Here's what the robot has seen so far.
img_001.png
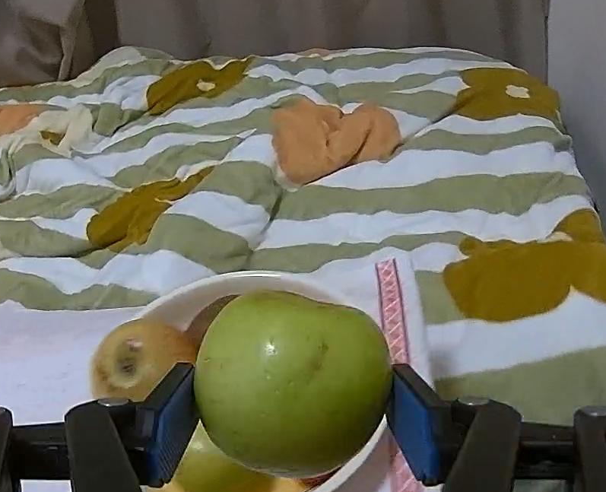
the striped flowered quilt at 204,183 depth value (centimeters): 85.6
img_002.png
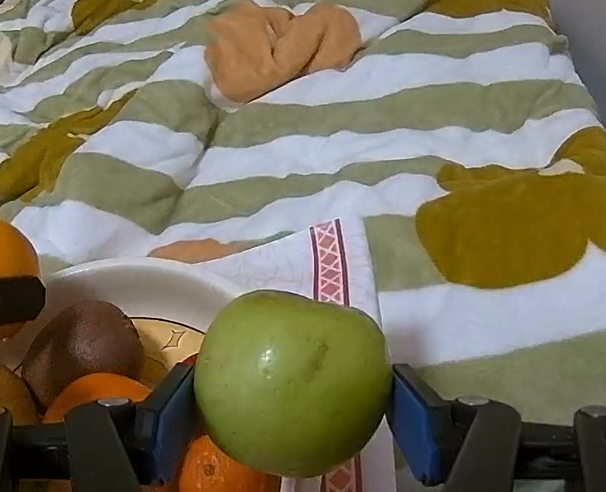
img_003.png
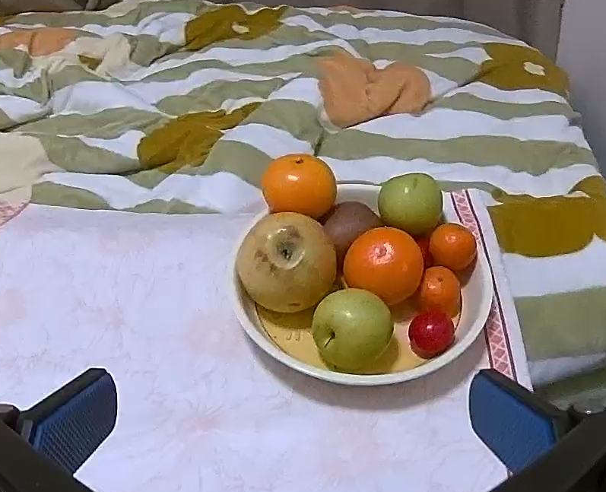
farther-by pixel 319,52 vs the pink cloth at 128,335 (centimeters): 68.2
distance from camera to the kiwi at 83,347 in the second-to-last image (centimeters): 23.3
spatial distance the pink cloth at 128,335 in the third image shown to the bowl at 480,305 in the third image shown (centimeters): 26.8
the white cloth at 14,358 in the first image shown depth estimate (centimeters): 42.6
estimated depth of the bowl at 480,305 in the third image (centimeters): 40.3
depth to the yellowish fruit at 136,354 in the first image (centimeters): 32.6
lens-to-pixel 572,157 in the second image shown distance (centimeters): 50.2
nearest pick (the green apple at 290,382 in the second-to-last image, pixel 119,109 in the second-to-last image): green apple at 290,382 in the second-to-last image
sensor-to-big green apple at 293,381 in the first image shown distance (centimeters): 11.7
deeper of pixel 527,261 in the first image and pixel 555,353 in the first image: pixel 527,261 in the first image
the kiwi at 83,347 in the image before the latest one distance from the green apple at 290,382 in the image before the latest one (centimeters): 14.9
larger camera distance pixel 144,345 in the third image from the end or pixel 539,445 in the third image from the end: pixel 144,345 in the third image from the end
